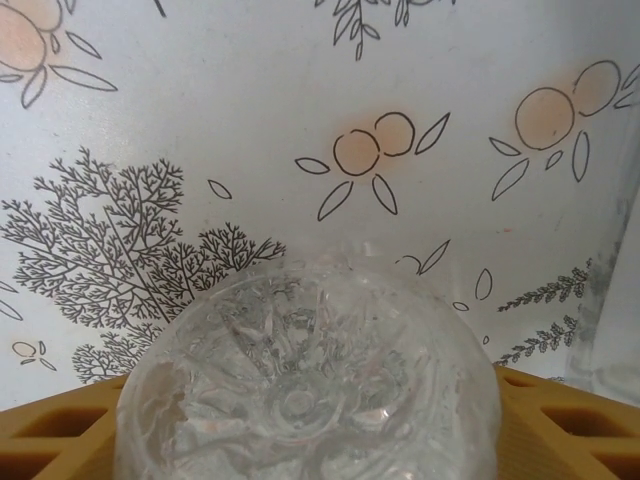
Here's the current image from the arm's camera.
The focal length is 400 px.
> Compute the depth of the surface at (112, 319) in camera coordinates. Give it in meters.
About 0.097 meters
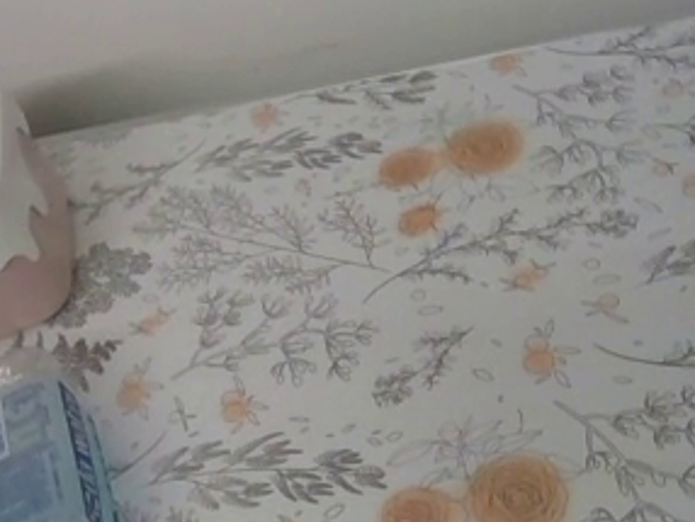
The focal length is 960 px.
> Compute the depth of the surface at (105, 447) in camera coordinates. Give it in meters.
About 0.443 meters
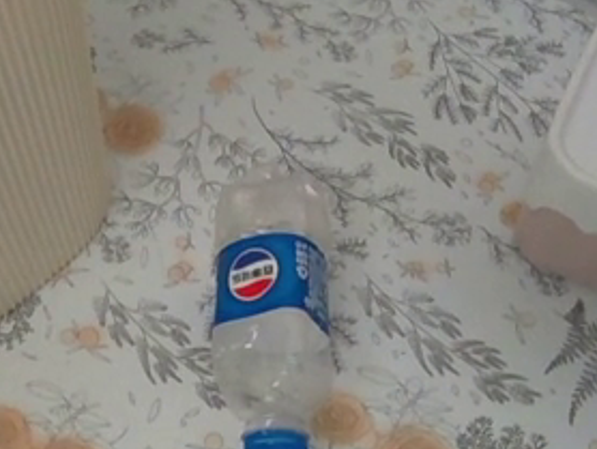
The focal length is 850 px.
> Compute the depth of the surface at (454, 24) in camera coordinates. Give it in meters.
About 0.581 meters
